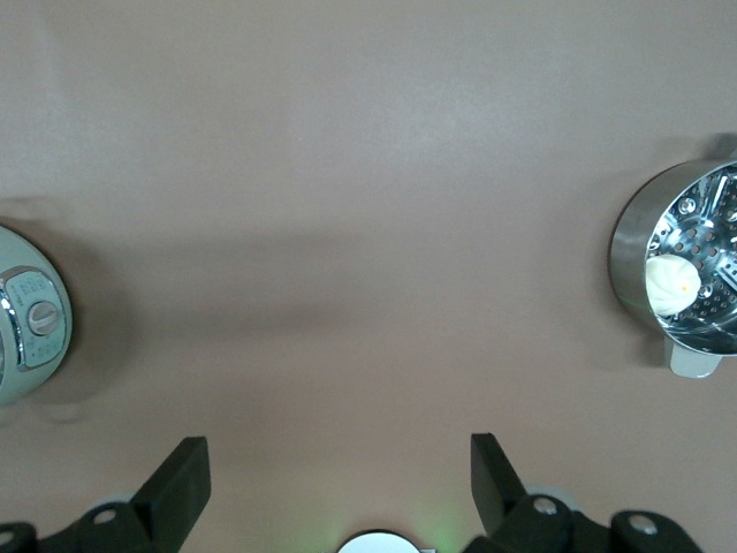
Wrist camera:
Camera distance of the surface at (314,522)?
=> Its depth is about 68.9 cm.
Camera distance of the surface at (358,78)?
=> Its depth is about 53.6 cm.
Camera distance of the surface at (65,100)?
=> Its depth is about 54.3 cm.
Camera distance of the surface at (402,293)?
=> Its depth is about 60.0 cm.
